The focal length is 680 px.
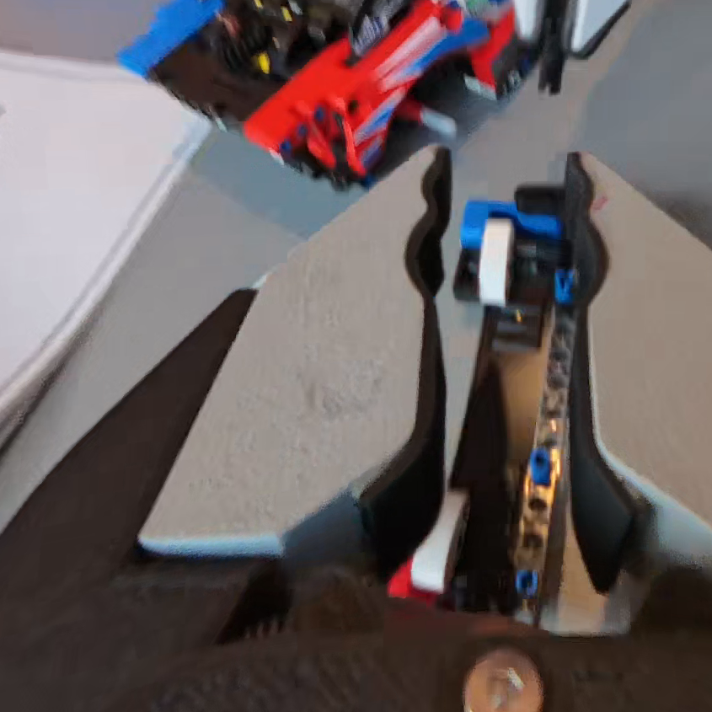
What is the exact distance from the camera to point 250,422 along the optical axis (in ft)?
0.271

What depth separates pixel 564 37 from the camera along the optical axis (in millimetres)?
117

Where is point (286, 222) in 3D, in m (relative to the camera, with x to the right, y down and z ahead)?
(-0.024, -0.053, 0.262)

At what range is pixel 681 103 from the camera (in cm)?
22.2

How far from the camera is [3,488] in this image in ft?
0.838

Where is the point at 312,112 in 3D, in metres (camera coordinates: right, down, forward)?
(-0.013, -0.080, 0.217)

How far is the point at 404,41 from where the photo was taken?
215mm

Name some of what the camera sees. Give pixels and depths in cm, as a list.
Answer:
- slim black lego sub-assembly (495,256): 18.7 cm

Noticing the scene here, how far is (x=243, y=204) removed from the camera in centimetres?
27.3

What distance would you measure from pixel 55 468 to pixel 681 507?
6.4 centimetres

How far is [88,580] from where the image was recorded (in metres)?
0.073

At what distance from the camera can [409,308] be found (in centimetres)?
9.4
